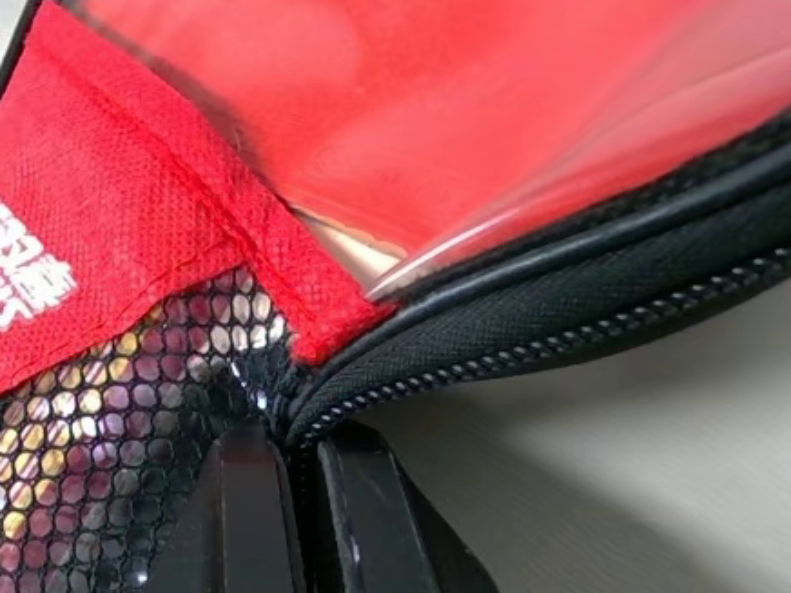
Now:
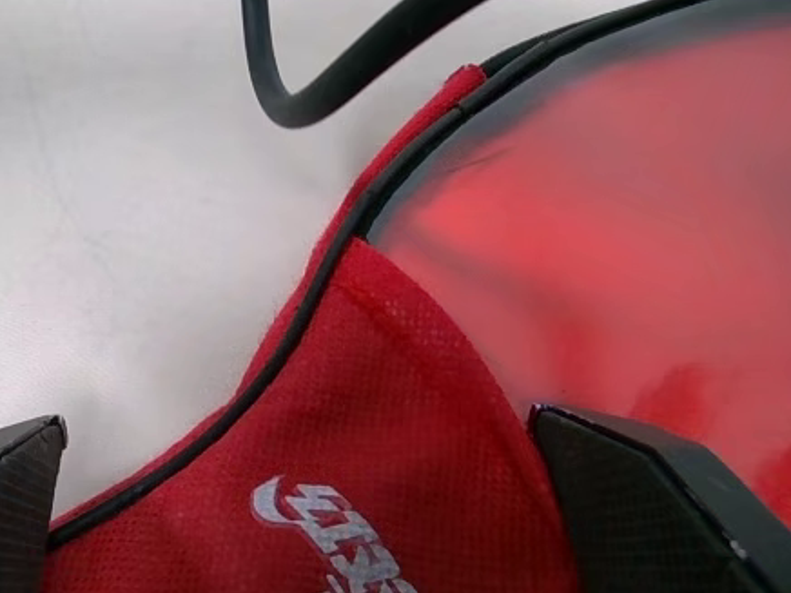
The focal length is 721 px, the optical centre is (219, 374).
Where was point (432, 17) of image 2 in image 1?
out of view
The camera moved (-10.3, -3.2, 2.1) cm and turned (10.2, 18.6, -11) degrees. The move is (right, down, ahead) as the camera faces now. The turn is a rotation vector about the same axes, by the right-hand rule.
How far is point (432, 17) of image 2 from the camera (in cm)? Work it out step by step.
In image 1: out of view, so can't triangulate
Depth by eye ≈ 7.8 cm
